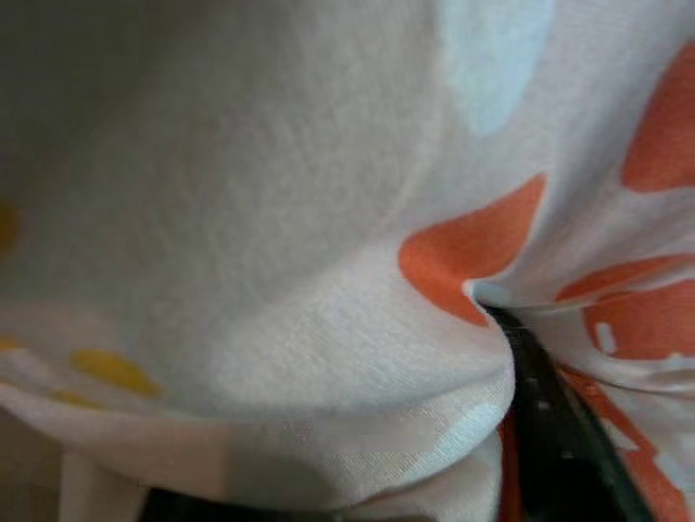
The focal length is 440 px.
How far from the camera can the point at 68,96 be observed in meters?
0.04

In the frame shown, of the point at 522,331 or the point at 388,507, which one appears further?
the point at 522,331

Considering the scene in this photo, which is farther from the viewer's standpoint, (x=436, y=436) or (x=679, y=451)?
(x=679, y=451)

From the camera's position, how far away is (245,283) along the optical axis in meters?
0.06

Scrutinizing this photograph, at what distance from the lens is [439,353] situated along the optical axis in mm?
67

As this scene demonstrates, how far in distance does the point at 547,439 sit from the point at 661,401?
0.04 m

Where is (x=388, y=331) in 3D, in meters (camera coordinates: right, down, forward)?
(0.005, 0.010, 0.063)

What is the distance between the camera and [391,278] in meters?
0.06

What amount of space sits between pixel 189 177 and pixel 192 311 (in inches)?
0.71

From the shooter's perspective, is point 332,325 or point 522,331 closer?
point 332,325

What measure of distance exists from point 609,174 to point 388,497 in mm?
57

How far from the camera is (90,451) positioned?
0.07 meters

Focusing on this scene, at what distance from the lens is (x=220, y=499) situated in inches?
2.37

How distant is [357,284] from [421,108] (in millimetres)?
25

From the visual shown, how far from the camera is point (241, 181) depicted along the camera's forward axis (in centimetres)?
5.7

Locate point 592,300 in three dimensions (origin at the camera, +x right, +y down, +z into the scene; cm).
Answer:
(4.6, 0.8, 8.5)

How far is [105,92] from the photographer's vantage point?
0.04 metres

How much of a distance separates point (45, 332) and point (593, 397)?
0.319ft

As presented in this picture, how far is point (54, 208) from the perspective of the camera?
54 mm

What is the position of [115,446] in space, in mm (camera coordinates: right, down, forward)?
(-35, 28, 65)
